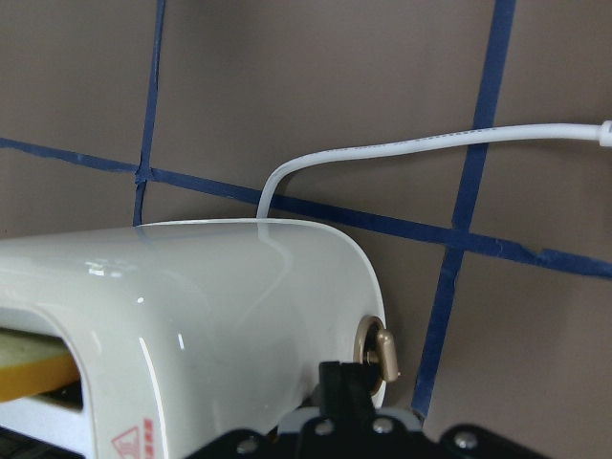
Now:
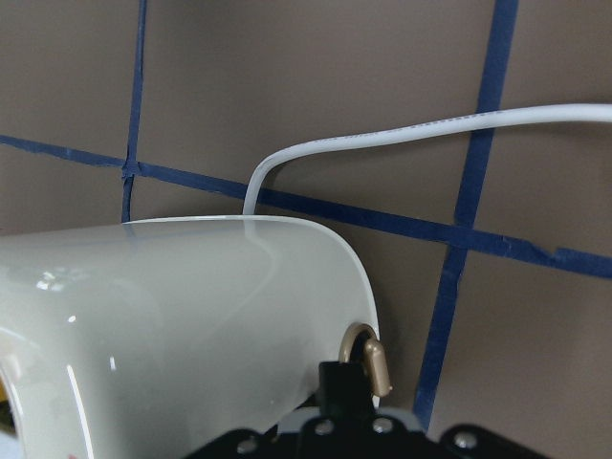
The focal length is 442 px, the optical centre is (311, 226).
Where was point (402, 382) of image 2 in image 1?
[404, 371]
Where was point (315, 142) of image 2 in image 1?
[325, 152]
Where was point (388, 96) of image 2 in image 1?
[393, 112]
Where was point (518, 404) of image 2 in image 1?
[509, 388]
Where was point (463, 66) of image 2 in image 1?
[461, 87]
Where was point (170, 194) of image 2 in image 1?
[183, 198]
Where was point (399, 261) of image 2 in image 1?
[402, 261]
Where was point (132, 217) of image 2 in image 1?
[144, 220]
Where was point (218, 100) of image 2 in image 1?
[232, 112]
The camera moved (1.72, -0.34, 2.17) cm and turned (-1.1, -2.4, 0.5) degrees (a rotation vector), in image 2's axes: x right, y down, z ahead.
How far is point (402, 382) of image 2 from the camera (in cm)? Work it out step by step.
Same point in image 1: (404, 371)
Lens distortion: small
Without the rotation = (404, 371) rotated by (1.1, 2.4, -0.5) degrees = (424, 362)
Shift in x = 424 - 402 = 22 px
Pixels from centre = 424 - 311 = 113 px
Depth = (focal length * move right - pixels from centre * move ahead) / shift = (442 * 1.72 - 113 * 2.17) / 22 = (760.24 - 245.21) / 22 = 515.03 / 22 = 23.4 cm
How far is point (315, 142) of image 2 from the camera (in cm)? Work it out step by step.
Same point in image 1: (325, 152)
Lens distortion: small
Without the rotation = (325, 152) rotated by (1.1, 2.4, -0.5) degrees = (343, 143)
Shift in x = 343 - 315 = 28 px
Pixels from centre = 343 - 311 = 32 px
Depth = (focal length * move right - pixels from centre * move ahead) / shift = (442 * 1.72 - 32 * 2.17) / 28 = (760.24 - 69.44) / 28 = 690.8 / 28 = 24.7 cm
